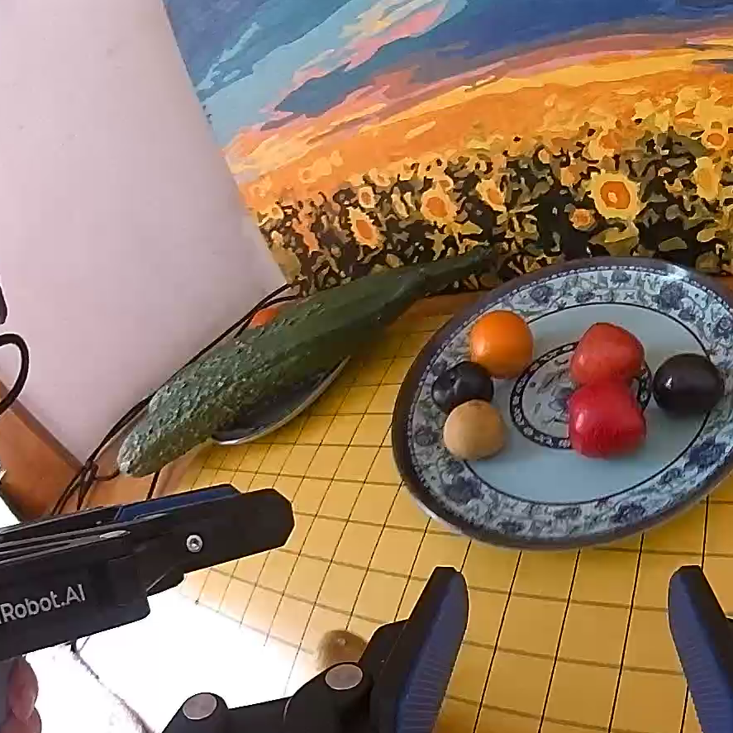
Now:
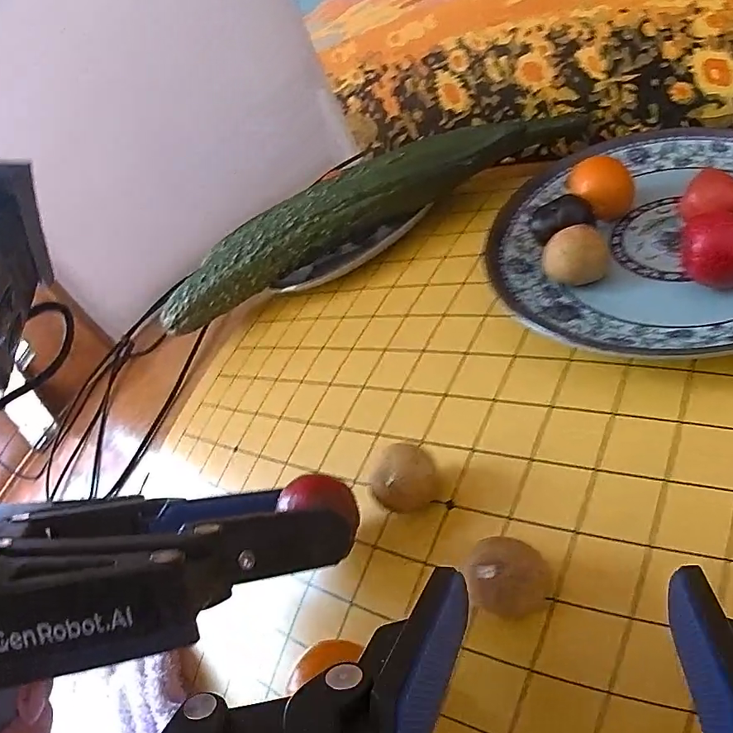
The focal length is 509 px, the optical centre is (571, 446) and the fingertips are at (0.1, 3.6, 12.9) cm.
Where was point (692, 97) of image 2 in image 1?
[592, 223]
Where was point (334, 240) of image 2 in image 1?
[263, 397]
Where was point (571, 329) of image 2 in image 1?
[468, 513]
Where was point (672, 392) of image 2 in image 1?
[562, 573]
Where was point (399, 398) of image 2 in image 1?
[329, 569]
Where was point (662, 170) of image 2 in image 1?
[564, 309]
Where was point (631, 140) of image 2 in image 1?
[535, 276]
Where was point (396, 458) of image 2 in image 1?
[331, 637]
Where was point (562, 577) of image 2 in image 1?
out of view
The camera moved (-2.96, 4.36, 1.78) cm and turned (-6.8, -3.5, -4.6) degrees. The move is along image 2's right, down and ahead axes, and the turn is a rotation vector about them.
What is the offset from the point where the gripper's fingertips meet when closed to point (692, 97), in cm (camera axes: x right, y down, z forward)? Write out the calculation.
In image 1: (592, 223)
Lens distortion: too large to triangulate
Estimated depth ≈ 23.6 cm
Right of the camera ≈ 6.9 cm
Down from the camera ≈ -20.0 cm
Offset = (right, down, depth) - fingertips = (6.9, -20.0, 23.6) - (0.1, 3.6, 12.9) = (6.8, -23.6, 10.7) cm
Between the fingers? no
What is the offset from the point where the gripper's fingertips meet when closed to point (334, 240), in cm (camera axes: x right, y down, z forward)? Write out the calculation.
In image 1: (263, 397)
Lens distortion: too large to triangulate
Estimated depth ≈ 25.2 cm
Right of the camera ≈ -13.6 cm
Down from the camera ≈ -11.8 cm
Offset = (right, down, depth) - fingertips = (-13.6, -11.8, 25.2) - (0.1, 3.6, 12.9) = (-13.7, -15.4, 12.3) cm
Between the fingers? no
